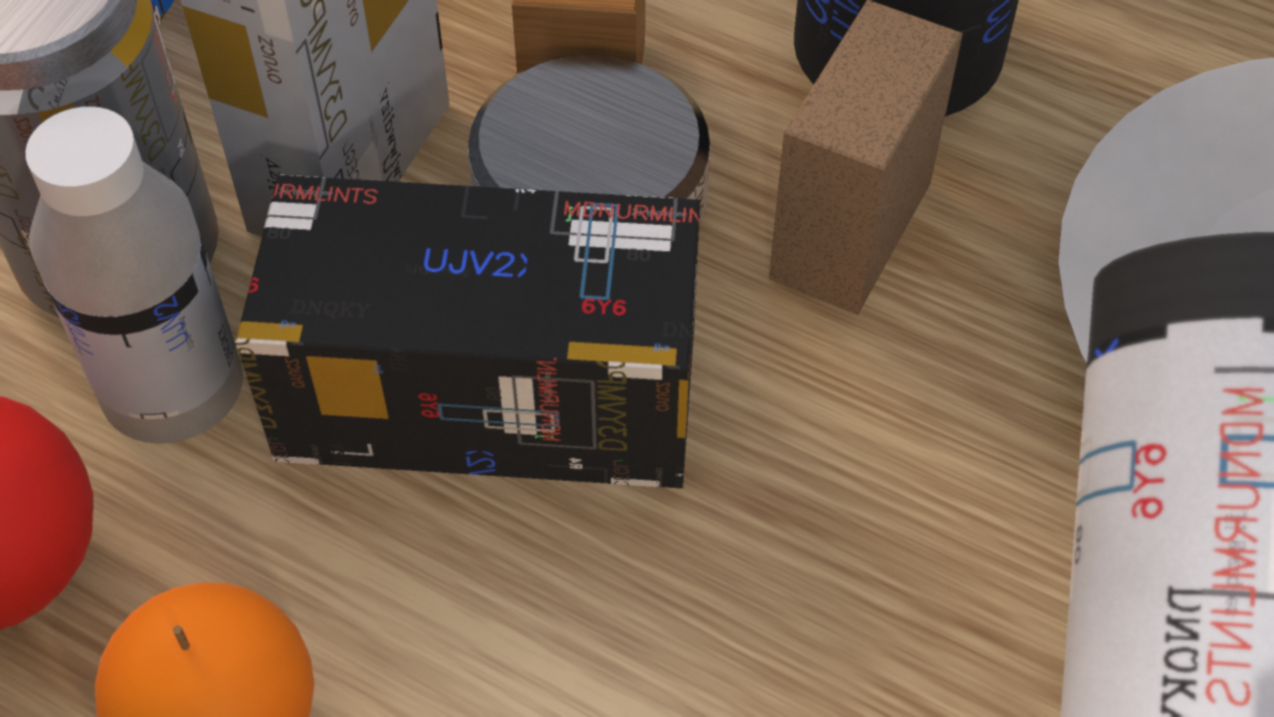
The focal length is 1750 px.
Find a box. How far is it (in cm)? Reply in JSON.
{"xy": [474, 330], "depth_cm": 52.1}
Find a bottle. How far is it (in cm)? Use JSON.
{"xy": [129, 280], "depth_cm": 51.2}
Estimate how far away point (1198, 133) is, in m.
0.64
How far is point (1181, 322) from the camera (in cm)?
29.4
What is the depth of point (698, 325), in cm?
60.8
